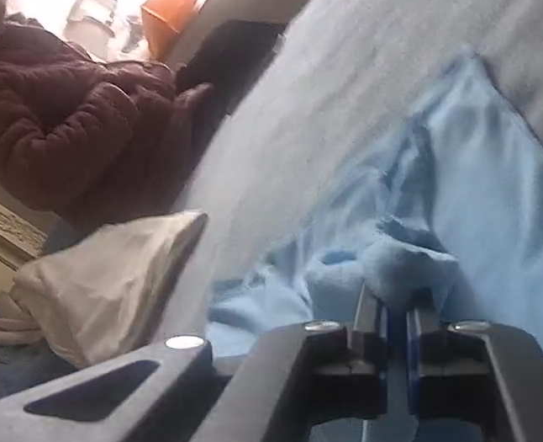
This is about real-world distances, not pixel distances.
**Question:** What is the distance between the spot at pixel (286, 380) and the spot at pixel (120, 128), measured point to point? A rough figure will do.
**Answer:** About 1.05 m apart.

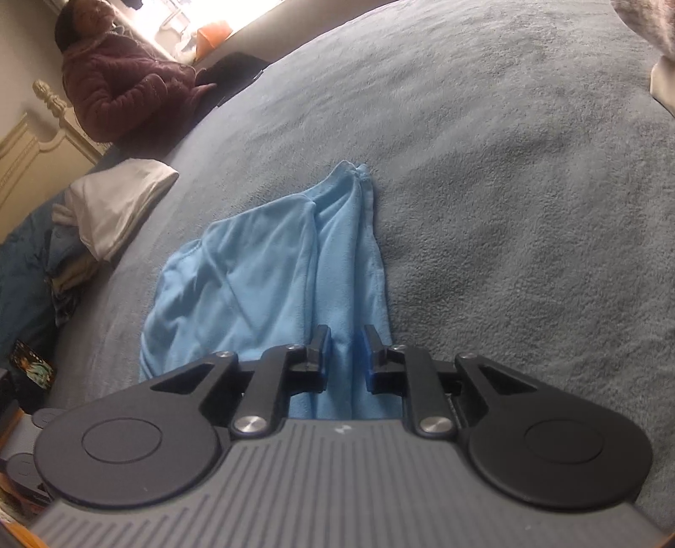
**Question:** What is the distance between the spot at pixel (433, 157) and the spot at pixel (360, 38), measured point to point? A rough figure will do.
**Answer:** About 0.46 m apart.

